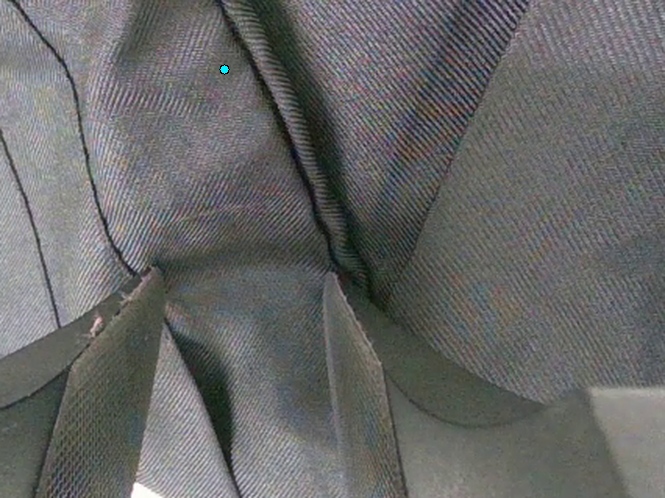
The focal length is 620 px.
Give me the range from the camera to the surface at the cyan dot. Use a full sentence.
From the lens, the surface at the cyan dot is about 13.6 centimeters away.
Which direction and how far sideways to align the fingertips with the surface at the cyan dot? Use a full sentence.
Laterally, the surface at the cyan dot lies away from the gripper tips by 0.4 centimeters left.
